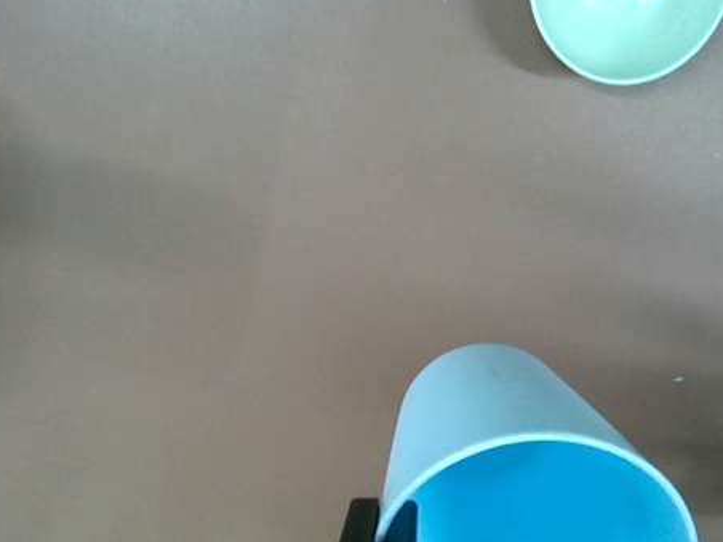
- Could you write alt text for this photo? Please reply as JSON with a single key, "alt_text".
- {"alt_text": "A blue cup by black gripper tips and part of a pale green bowl on a plain brownish surface."}
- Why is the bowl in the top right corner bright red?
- It's pale green, not red.
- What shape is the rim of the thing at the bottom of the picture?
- Its rim is round, seen as an oval from this angle.
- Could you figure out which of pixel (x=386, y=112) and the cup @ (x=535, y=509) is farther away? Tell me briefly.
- Pixel (x=386, y=112) is farther.
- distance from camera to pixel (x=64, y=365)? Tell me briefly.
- Looks like 55.2cm.
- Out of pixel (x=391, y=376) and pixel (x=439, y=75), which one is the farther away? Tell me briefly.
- I think pixel (x=391, y=376).
